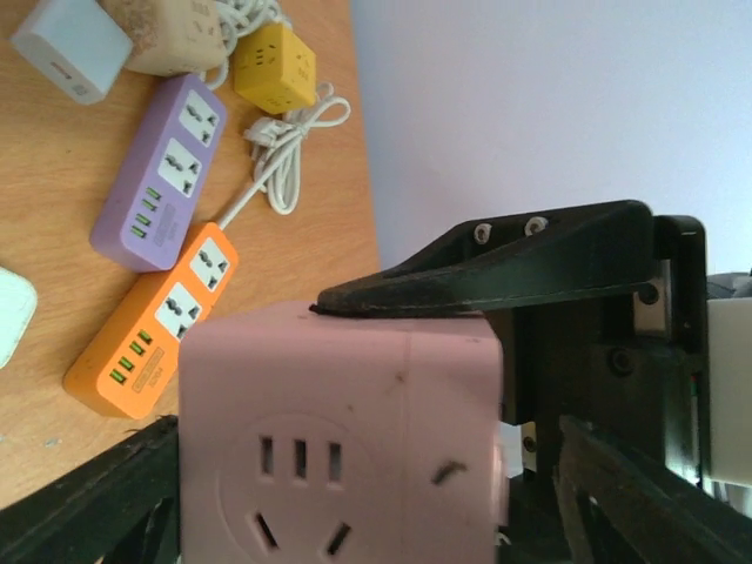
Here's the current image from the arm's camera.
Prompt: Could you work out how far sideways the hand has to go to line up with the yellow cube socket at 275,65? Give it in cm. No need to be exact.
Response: Left 10 cm

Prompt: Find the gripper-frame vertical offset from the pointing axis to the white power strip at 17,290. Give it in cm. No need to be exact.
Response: Down 4 cm

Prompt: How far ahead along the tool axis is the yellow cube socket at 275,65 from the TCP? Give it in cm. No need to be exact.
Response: 40 cm

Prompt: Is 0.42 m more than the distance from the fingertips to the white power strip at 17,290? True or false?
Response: True

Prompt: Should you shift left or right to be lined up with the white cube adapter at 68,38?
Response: Left

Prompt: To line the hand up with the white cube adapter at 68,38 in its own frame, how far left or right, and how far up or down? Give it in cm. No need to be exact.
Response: Left 19 cm, up 8 cm

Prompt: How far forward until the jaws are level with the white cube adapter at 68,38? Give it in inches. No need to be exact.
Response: 9 in

